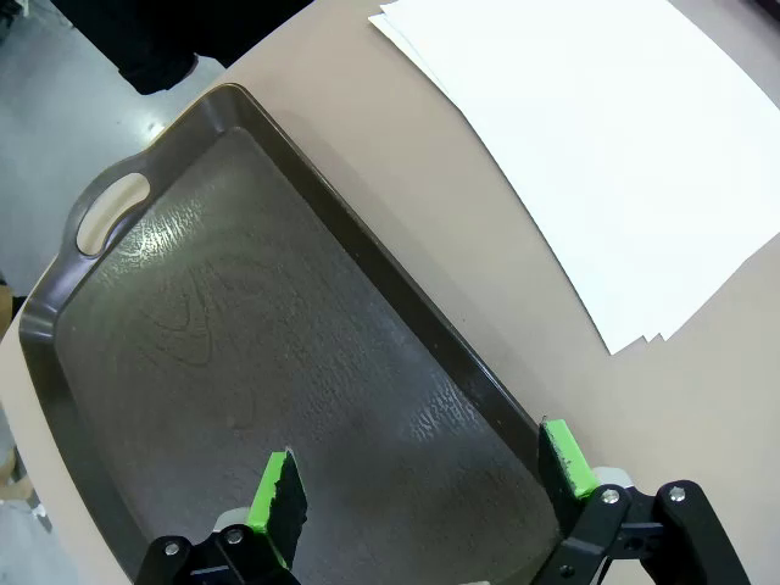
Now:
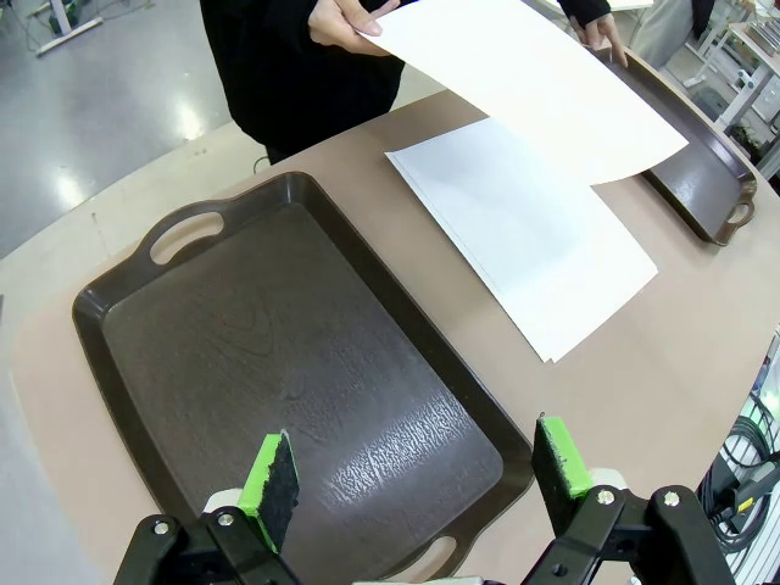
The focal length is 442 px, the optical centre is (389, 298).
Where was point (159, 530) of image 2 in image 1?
on the gripper
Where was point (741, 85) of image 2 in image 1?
out of view
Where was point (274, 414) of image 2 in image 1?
[221, 450]
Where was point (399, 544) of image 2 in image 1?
out of view
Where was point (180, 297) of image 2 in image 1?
[114, 294]
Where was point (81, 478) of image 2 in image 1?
[66, 508]
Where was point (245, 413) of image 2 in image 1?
[190, 446]
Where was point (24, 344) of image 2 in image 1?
[5, 367]
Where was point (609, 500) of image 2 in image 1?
on the gripper
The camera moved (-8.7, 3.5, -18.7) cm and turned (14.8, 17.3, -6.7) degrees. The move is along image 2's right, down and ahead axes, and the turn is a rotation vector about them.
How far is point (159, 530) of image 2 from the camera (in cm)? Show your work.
In image 1: it moves with the camera, so can't triangulate
Depth by eye: about 7.9 cm
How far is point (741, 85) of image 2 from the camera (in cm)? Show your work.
In image 1: out of view, so can't triangulate
Depth by eye: about 194.3 cm
